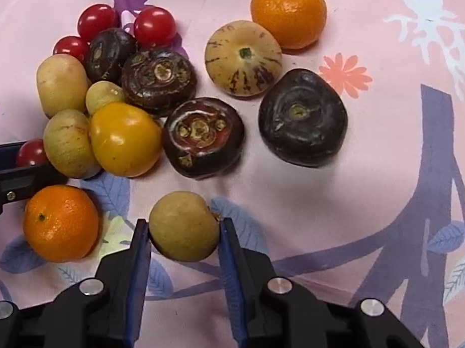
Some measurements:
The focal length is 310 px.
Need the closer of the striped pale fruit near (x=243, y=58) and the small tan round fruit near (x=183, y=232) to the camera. The small tan round fruit.
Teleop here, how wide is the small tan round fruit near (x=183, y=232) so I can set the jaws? About 27 mm.
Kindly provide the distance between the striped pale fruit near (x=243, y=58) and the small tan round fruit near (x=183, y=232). About 92 mm.
